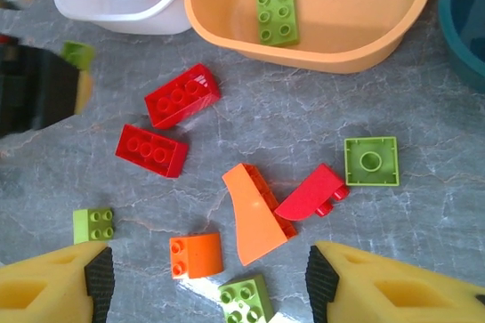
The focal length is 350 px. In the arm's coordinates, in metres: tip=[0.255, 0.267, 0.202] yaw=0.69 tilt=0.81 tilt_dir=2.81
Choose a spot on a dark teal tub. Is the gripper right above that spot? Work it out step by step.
Dark teal tub: at (470, 33)
Where the gripper would land: (331, 220)
Error right in the picture ≈ 0.099 m
Error up in the picture ≈ 0.122 m
Picture right, in the arm's axes = (cos(yaw), sin(yaw)) = (cos(0.69), sin(0.69)) = (0.771, 0.637)
Picture up, in the arm's axes = (-sin(yaw), cos(yaw)) = (-0.637, 0.771)
Move = error right · picture right + error up · picture up = 0.099 · (0.771, 0.637) + 0.122 · (-0.637, 0.771) = (-0.001, 0.157) m
Target = tip + move = (0.255, 0.267) + (-0.001, 0.157) = (0.254, 0.424) m
Distance to move = √((-0.001)² + 0.157²) = 0.157 m
Lined up (within 0.02 m)? 0.157 ≥ 0.02, so no
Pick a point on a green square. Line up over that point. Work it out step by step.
Green square: at (371, 157)
Where the gripper would land: (331, 220)
Error right in the picture ≈ 0.032 m
Error up in the picture ≈ 0.042 m
Picture right, in the arm's axes = (cos(yaw), sin(yaw)) = (cos(0.69), sin(0.69)) = (0.771, 0.637)
Picture up, in the arm's axes = (-sin(yaw), cos(yaw)) = (-0.637, 0.771)
Move = error right · picture right + error up · picture up = 0.032 · (0.771, 0.637) + 0.042 · (-0.637, 0.771) = (-0.002, 0.053) m
Target = tip + move = (0.255, 0.267) + (-0.002, 0.053) = (0.253, 0.320) m
Distance to move = √((-0.002)² + 0.053²) = 0.053 m
Lined up already (within 0.02 m)? 0.053 ≥ 0.02, so no
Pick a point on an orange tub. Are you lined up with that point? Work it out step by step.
Orange tub: at (358, 9)
Where the gripper would land: (331, 220)
Error right in the picture ≈ 0.033 m
Error up in the picture ≈ 0.158 m
Picture right, in the arm's axes = (cos(yaw), sin(yaw)) = (cos(0.69), sin(0.69)) = (0.771, 0.637)
Picture up, in the arm's axes = (-sin(yaw), cos(yaw)) = (-0.637, 0.771)
Move = error right · picture right + error up · picture up = 0.033 · (0.771, 0.637) + 0.158 · (-0.637, 0.771) = (-0.075, 0.143) m
Target = tip + move = (0.255, 0.267) + (-0.075, 0.143) = (0.180, 0.410) m
Distance to move = √((-0.075)² + 0.143²) = 0.161 m
Lined up (within 0.02 m)? 0.161 ≥ 0.02, so no
